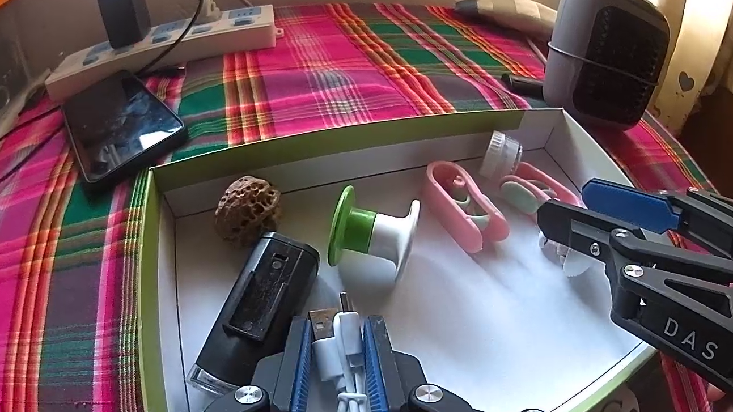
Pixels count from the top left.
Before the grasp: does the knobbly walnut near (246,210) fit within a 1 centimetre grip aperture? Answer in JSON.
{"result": false}
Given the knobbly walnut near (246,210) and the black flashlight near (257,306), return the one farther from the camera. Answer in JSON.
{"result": "knobbly walnut"}
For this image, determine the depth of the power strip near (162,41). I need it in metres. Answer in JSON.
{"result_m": 0.26}
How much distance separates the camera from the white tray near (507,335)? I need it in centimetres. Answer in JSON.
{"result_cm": 13}
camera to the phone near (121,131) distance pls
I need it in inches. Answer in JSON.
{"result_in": 8}
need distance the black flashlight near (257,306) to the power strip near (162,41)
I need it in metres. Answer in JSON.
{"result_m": 0.29}
